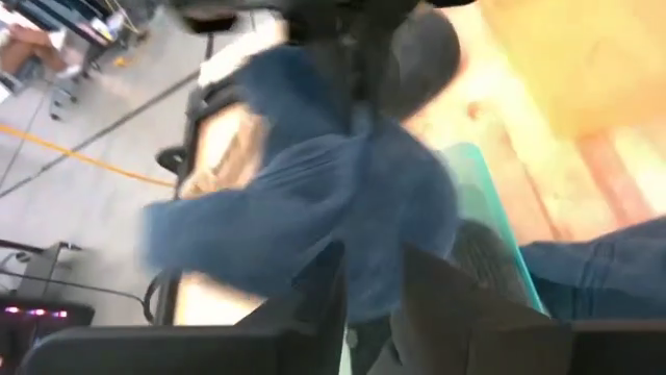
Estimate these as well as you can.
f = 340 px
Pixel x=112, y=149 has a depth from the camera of 3.00 m.
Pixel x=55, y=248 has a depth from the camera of 2.46 m.
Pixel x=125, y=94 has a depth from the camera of 3.40 m.
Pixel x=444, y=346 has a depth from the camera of 0.07 m.
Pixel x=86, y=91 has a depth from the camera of 4.07 m.
